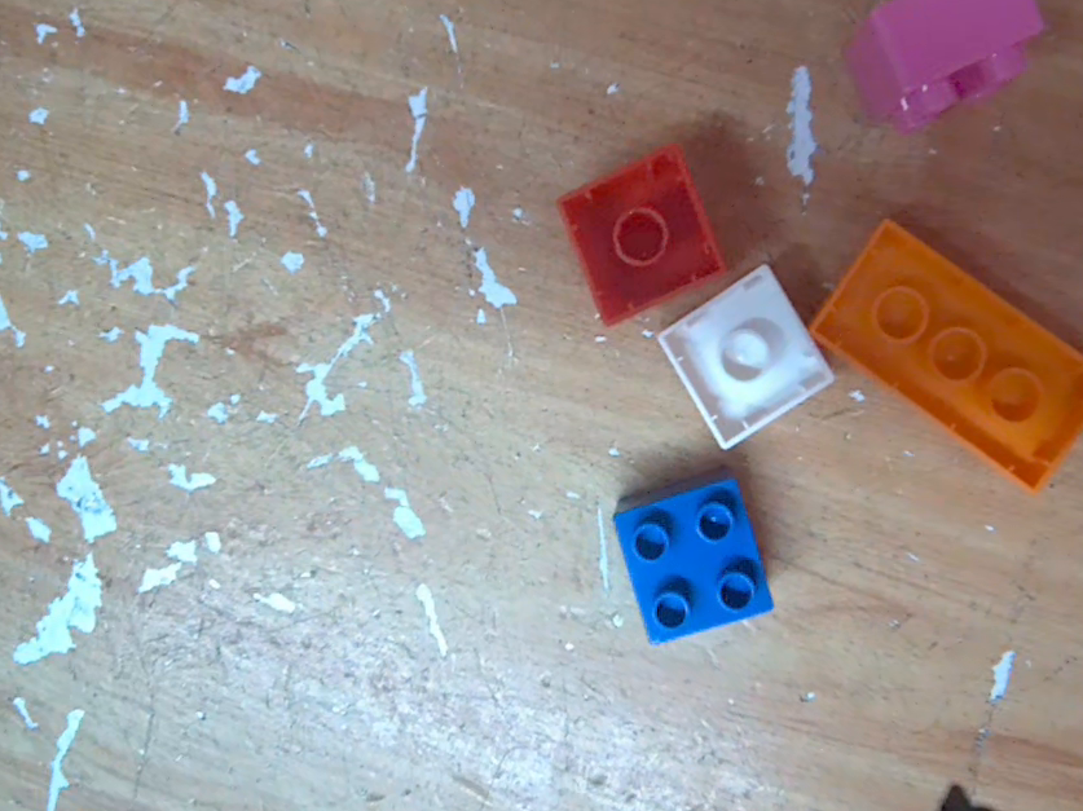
If the image were spun half a turn in its own plane, would the blue brick seen at (689, 542) lie to the right or left of the orange brick seen at (912, 316)? Answer in JSON.
=> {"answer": "right"}
Right or left: which direction should I push the pink brick seen at (938, 42) to close its gap with the photo's centre line? Answer in JSON.
=> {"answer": "left"}
Would choosing the blue brick seen at (689, 542) be an error if the request was for whichever of the blue brick seen at (689, 542) and the orange brick seen at (912, 316) is further left in the image? Answer in JSON.
=> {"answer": "no"}
After turning this image 90 degrees to the left, is the pink brick seen at (938, 42) in the top or bottom half? Answer in JSON.
=> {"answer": "top"}
Going from the bottom of the image toward the top, which do you get to later: the blue brick seen at (689, 542) or the orange brick seen at (912, 316)? Answer in JSON.
=> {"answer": "the orange brick"}
Reading the image from its top edge downward, does the pink brick seen at (938, 42) come before the orange brick seen at (912, 316)? Answer in JSON.
=> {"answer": "yes"}
